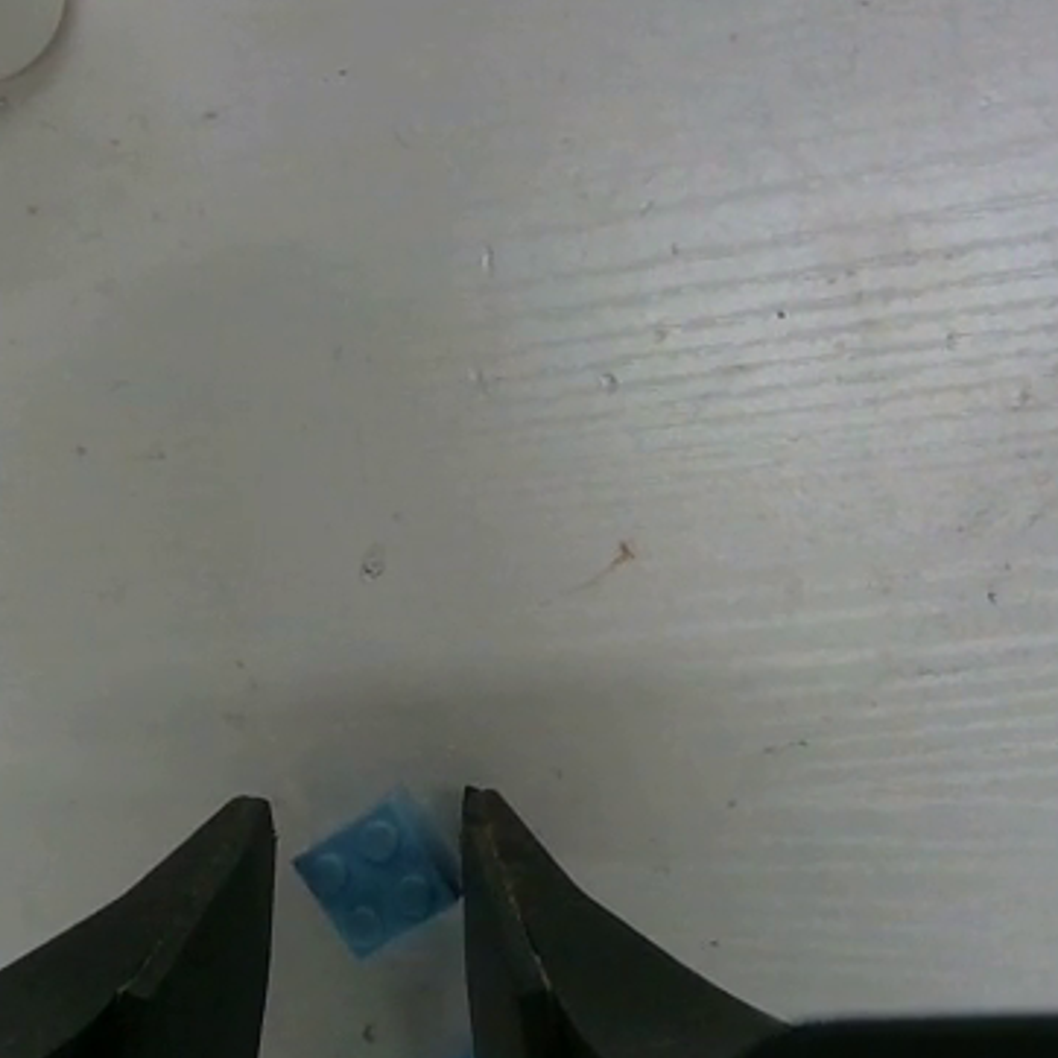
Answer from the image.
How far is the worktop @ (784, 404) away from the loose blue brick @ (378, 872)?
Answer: It comes to 78mm.
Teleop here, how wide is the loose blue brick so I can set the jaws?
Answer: I'd say 19mm.
